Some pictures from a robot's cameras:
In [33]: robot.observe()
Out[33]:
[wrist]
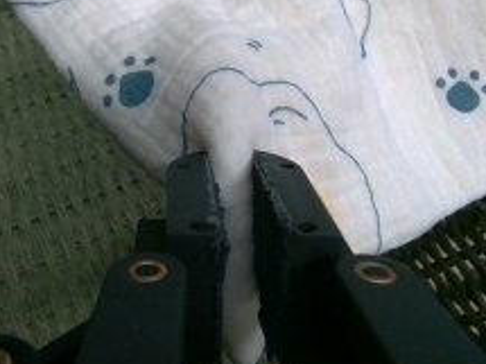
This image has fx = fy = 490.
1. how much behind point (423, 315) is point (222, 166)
about 3.3cm
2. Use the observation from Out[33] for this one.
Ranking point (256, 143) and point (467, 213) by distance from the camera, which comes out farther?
point (467, 213)
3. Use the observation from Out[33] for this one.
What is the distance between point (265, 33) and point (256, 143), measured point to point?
about 3.5cm
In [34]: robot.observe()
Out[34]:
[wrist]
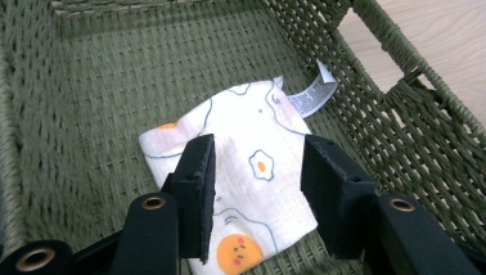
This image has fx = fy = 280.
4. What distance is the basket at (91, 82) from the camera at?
about 27.5cm
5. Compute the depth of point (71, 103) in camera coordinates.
about 25.6cm
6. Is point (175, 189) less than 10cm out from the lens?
yes
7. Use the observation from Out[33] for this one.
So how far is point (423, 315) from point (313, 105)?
about 6.5cm
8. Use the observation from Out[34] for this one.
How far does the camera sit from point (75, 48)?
about 29.0cm
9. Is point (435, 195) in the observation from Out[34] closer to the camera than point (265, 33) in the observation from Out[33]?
no
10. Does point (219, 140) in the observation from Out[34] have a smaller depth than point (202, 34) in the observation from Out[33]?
no
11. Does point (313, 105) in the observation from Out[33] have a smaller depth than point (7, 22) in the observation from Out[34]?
yes
